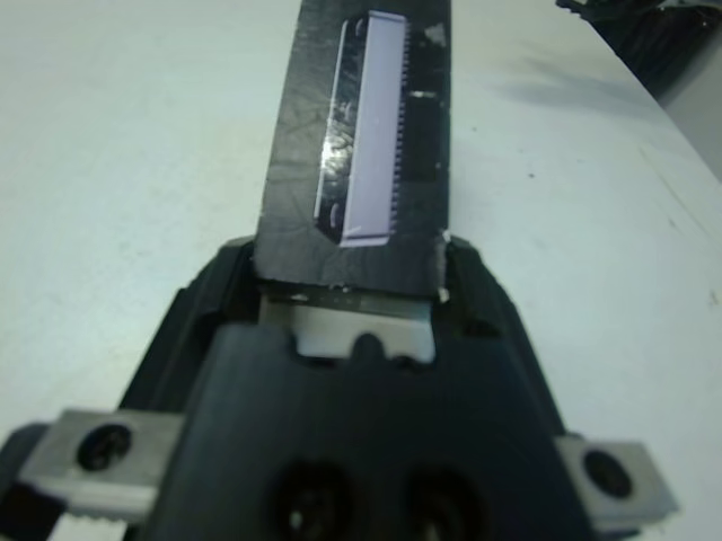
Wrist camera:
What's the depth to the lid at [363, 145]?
About 10.6 centimeters.
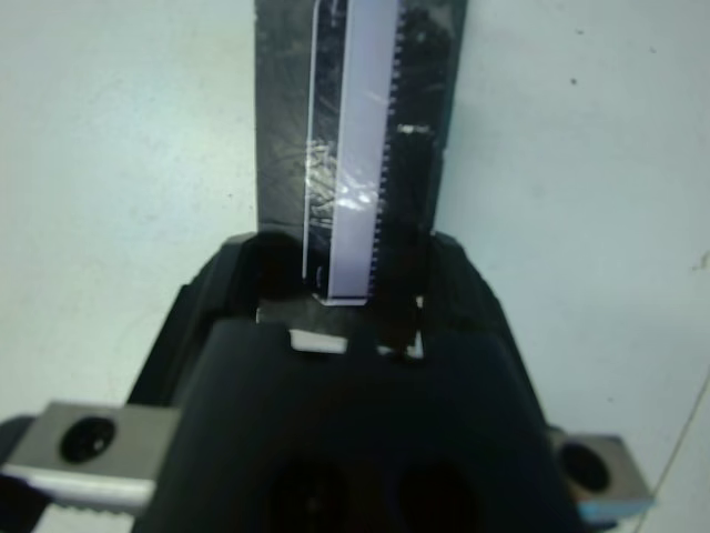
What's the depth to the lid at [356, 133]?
About 9.3 centimeters.
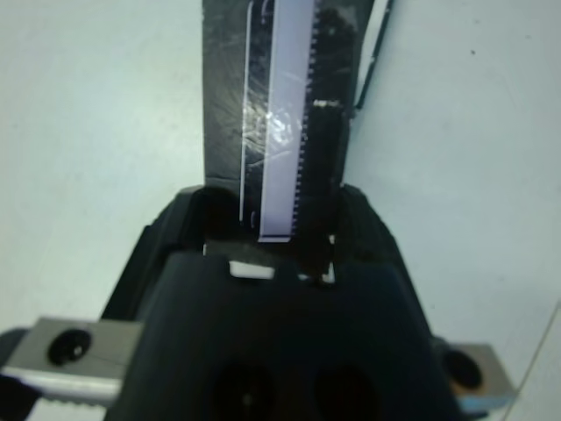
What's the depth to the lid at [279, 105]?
About 9.2 centimeters.
